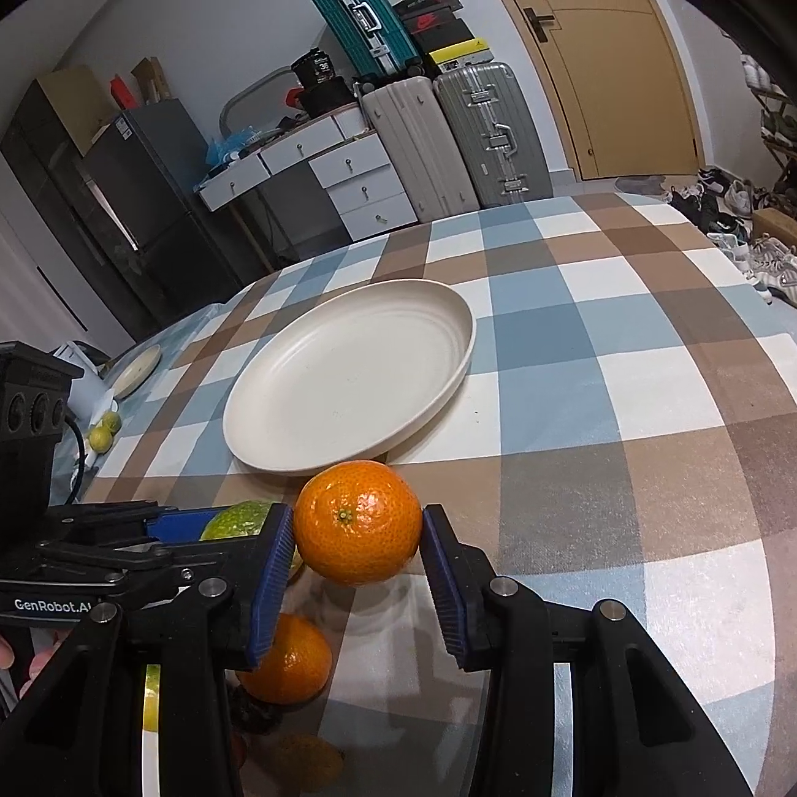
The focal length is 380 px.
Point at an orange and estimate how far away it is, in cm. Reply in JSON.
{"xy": [357, 515], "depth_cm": 11.0}
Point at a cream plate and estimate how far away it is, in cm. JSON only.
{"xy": [132, 377], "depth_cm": 85.3}
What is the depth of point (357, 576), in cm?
11.1
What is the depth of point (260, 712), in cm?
12.5
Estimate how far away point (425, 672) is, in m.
0.129
